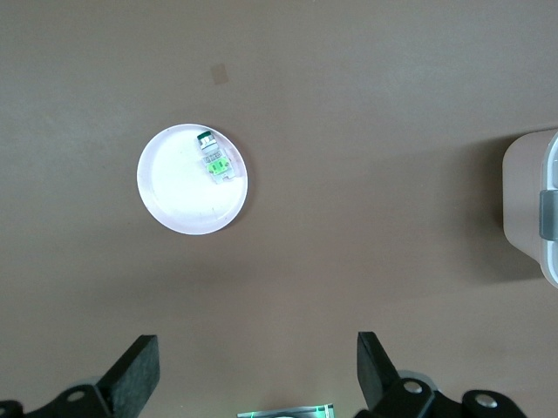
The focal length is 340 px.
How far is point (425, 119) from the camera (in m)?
0.544
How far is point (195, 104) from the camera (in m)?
0.548
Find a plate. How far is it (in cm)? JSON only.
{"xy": [183, 196], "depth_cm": 58.0}
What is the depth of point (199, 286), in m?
0.619
